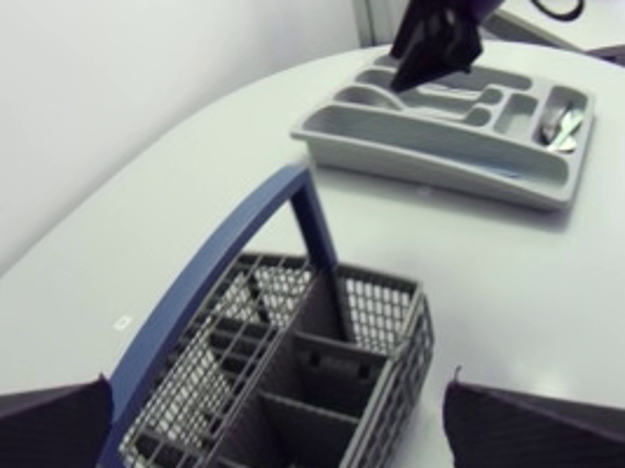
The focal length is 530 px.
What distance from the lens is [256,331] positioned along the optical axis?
1.156 feet

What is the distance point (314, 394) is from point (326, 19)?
3.726ft

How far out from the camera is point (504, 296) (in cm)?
48.0

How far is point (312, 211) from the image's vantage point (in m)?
0.339

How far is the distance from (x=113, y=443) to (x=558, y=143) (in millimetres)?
635

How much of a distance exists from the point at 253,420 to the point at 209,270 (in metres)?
0.118

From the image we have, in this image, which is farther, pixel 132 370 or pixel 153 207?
pixel 153 207

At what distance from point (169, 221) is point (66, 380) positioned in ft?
0.855

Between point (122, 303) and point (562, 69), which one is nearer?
point (122, 303)

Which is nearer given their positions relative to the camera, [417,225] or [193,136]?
[417,225]

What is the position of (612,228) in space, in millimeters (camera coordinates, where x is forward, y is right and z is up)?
(519, 331, 10)

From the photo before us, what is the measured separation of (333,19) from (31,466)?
138.6 cm

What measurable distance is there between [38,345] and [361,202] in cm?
41.6

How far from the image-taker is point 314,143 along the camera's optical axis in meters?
0.676

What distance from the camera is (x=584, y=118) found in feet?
2.106

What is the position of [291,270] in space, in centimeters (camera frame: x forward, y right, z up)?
(39.3, -1.6, -2.7)

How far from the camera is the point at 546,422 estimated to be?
0.228 feet

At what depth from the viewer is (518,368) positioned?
0.417 meters

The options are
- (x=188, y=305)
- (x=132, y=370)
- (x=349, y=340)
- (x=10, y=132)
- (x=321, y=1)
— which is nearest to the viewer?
(x=132, y=370)

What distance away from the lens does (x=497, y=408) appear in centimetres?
8.2

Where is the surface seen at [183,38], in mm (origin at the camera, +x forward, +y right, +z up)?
(907, -231, 361)

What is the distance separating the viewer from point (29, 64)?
0.659 meters

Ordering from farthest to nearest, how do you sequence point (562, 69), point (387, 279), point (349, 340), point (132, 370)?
1. point (562, 69)
2. point (349, 340)
3. point (387, 279)
4. point (132, 370)
